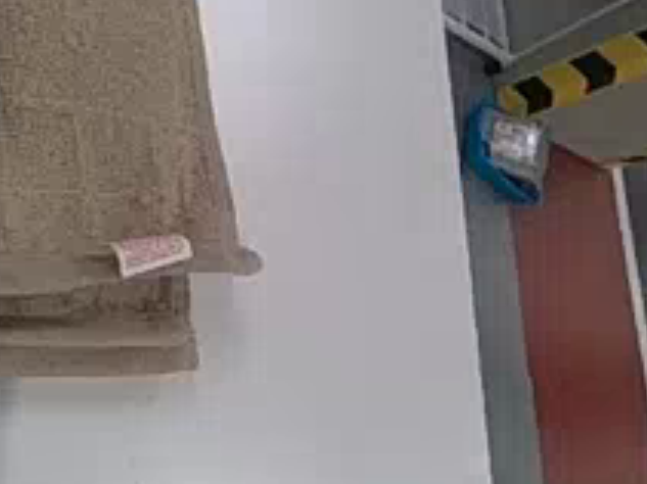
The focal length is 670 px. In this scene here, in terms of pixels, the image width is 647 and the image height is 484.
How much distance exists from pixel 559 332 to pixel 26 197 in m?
2.293

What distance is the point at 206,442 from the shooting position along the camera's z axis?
0.260 meters

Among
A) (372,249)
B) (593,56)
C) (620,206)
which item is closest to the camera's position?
(372,249)

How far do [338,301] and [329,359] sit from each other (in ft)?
0.097

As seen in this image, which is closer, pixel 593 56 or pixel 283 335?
pixel 283 335

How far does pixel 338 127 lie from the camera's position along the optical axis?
35.7 cm

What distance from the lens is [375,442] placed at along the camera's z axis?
1.061 ft

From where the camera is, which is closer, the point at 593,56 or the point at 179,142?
the point at 179,142

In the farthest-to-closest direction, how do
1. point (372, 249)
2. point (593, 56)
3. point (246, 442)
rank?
point (593, 56) → point (372, 249) → point (246, 442)

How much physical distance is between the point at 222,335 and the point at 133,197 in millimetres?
71

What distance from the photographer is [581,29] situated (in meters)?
2.083

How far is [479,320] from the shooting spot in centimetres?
197.3

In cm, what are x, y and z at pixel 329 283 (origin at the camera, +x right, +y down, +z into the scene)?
(0.2, 2.0, 32.6)

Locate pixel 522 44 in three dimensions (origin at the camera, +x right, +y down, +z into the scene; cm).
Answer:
(62.1, -62.7, 221.0)

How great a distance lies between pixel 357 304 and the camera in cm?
33.7

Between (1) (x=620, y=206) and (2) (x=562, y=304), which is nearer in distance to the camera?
(2) (x=562, y=304)

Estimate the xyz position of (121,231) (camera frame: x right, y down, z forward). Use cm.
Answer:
(-7.4, -0.4, 23.5)

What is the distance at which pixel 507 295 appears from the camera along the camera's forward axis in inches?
83.42

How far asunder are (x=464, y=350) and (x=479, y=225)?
174.3cm

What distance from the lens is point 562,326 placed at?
2332 mm

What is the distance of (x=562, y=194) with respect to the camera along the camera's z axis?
2542 mm

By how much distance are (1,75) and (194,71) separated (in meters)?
0.087

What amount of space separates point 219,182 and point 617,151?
2.628 m
